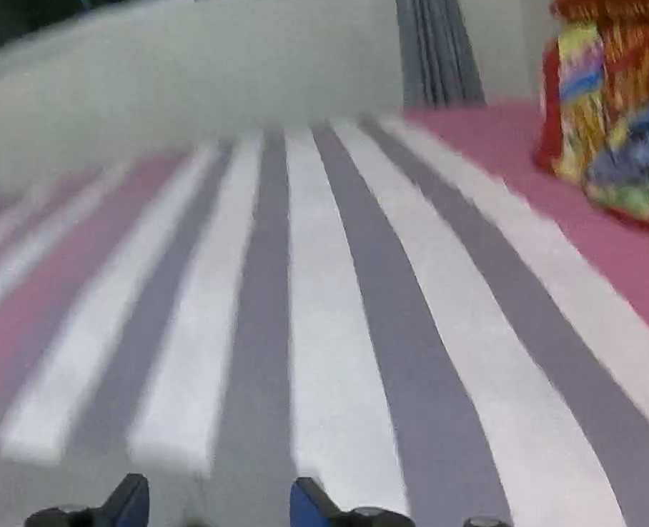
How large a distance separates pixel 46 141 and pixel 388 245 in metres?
1.71

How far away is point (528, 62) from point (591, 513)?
1991 mm

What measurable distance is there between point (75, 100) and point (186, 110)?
0.41 metres

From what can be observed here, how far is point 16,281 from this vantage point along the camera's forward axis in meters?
0.57

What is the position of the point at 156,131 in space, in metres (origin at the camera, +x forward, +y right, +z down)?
(1.800, -0.577, -0.493)

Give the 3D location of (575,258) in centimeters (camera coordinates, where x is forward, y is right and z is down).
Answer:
(43.4, 22.4, -1.4)

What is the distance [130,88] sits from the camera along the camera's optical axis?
5.716 feet

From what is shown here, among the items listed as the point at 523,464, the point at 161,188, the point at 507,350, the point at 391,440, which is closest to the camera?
the point at 523,464

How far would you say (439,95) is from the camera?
5.883 feet

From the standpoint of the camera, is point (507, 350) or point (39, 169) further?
point (39, 169)

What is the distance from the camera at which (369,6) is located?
175.8 cm

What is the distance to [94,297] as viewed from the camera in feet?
1.58

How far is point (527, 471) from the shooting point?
23.2 centimetres

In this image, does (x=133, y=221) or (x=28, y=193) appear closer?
(x=133, y=221)

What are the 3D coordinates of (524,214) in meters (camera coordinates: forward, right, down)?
(0.533, 0.212, -0.058)

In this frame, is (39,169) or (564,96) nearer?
(564,96)

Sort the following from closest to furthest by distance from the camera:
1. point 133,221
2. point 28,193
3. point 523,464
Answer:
point 523,464 → point 133,221 → point 28,193

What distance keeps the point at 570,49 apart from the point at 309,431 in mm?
696

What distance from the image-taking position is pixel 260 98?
5.956 feet

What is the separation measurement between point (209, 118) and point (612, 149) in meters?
1.51

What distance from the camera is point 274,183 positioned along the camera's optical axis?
0.75 m

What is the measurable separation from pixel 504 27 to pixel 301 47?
2.532 ft

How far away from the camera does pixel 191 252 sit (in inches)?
21.56
